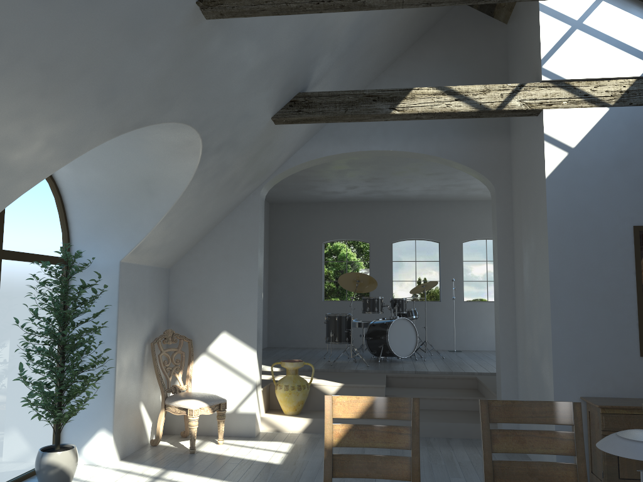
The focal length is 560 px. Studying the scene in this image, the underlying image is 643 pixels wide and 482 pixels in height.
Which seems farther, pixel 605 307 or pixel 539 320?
pixel 539 320

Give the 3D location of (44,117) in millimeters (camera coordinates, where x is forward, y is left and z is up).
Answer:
(2923, 1452, 651)

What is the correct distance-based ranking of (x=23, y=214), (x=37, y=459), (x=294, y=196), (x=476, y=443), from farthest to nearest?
1. (x=294, y=196)
2. (x=476, y=443)
3. (x=23, y=214)
4. (x=37, y=459)

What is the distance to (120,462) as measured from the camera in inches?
198

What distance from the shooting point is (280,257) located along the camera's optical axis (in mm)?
11410

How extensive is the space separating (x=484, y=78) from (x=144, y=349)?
4.60 m

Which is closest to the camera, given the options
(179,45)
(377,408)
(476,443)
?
(377,408)

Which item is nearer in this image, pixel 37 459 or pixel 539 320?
pixel 37 459

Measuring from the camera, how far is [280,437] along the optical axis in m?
5.96

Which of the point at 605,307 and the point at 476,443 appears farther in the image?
the point at 476,443

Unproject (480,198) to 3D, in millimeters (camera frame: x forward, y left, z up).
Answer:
(10806, -3077, 835)

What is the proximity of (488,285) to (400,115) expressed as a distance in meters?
6.85

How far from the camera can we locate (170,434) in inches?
239

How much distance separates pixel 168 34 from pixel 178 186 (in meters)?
1.95

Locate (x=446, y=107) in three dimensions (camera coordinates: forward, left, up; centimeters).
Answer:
(483, -109, 116)

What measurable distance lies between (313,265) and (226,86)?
7.49 metres

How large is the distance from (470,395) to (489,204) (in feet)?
17.0

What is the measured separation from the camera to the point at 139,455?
17.3 feet

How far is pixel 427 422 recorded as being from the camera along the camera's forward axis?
604 centimetres

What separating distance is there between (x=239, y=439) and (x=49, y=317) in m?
2.46

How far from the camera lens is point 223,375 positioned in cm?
609

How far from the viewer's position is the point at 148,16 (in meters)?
2.89

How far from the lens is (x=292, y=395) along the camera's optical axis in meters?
6.26
